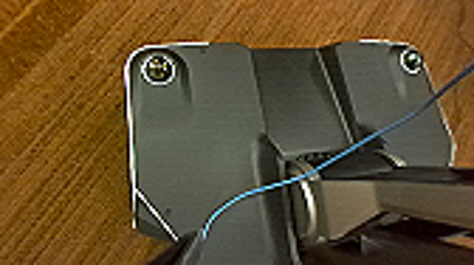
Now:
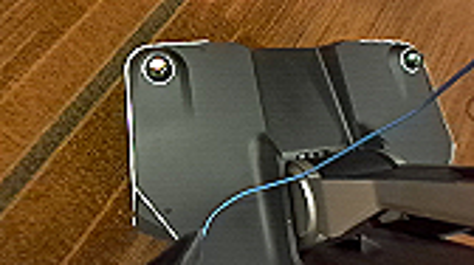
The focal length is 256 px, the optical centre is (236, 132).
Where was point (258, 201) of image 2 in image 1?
[259, 202]
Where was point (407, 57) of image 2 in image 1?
[407, 57]
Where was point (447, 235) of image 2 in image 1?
[447, 238]
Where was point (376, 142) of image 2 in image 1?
[376, 142]
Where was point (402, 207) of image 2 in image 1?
[402, 209]
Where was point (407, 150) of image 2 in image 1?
[407, 152]
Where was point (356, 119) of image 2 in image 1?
[356, 120]
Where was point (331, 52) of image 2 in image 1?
[331, 52]
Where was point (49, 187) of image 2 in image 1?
[49, 188]
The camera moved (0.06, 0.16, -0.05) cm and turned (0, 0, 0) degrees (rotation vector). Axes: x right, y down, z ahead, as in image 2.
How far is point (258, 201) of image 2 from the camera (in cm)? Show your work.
Same point in image 1: (259, 202)
Lens distortion: small
Without the rotation = (259, 202) rotated by (0, 0, 0) degrees = (259, 202)
Parallax in x = 259 - 258 = 1 px, too small to triangulate
Depth by eye ≈ 39.8 cm
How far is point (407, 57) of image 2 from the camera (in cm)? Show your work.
Same point in image 1: (407, 57)
Lens distortion: small
Without the rotation = (407, 57) rotated by (0, 0, 0) degrees = (407, 57)
Parallax in x = 407 - 407 = 0 px, too small to triangulate
Depth by eye ≈ 56.5 cm
